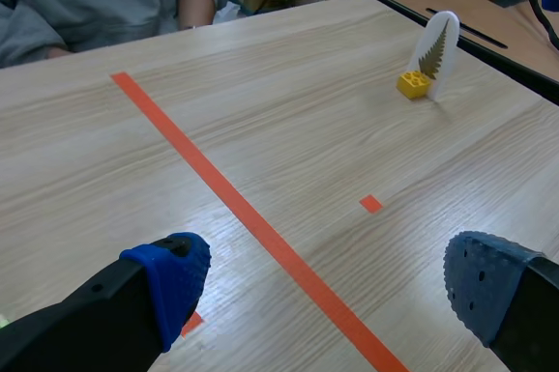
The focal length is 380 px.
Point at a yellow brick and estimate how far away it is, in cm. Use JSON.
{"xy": [415, 83], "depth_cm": 52.0}
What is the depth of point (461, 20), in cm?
74.0
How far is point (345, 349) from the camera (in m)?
0.295
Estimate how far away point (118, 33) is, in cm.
63.2
